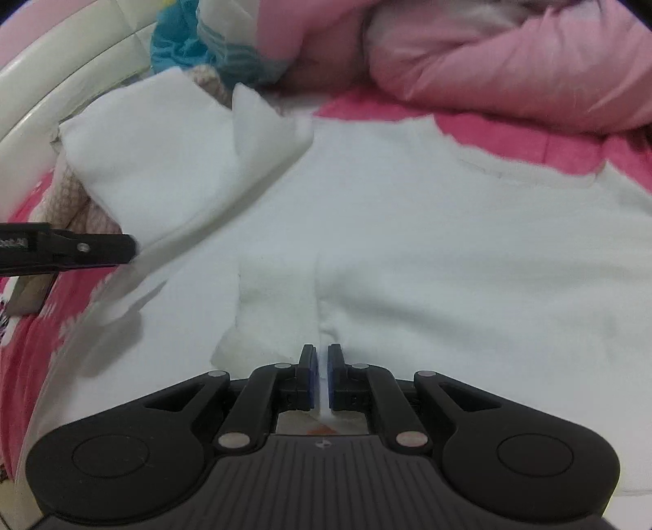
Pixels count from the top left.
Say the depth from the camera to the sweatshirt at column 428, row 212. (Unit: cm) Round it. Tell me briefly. Close to 19cm.
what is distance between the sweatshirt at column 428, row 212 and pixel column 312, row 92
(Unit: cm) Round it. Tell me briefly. The distance is about 26cm.
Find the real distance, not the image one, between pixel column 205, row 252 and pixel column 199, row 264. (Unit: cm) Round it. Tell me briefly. ~1cm
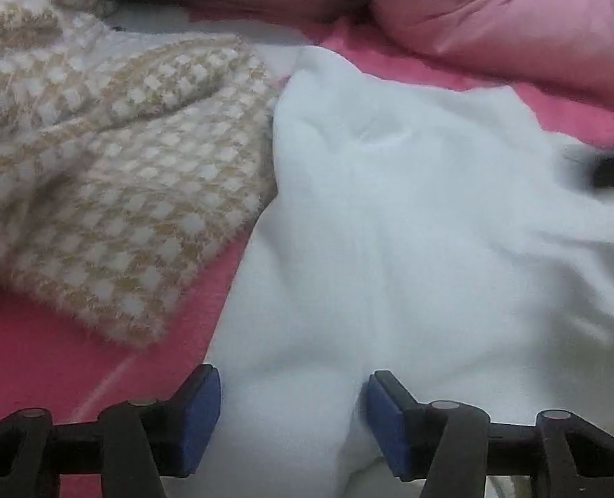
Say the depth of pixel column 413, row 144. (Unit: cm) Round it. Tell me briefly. Close to 24cm.
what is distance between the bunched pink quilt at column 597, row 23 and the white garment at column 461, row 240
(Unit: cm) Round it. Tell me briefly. The distance is about 26cm.
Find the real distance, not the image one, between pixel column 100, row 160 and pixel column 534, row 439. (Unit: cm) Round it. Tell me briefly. ~19cm
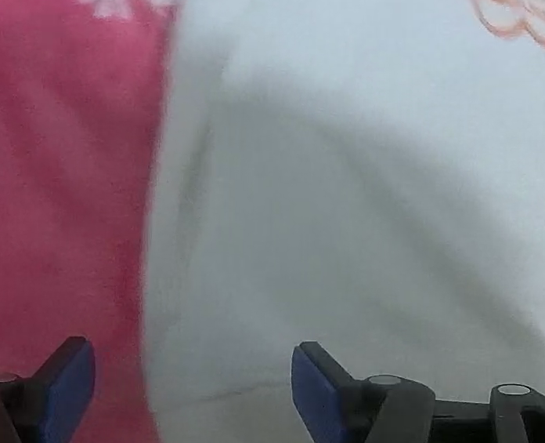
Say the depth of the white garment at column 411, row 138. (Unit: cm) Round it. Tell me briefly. Close to 26cm.
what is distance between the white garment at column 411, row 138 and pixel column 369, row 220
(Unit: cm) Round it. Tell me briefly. The distance is about 5cm.
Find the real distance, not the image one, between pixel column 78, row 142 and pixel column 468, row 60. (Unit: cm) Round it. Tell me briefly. ~21cm
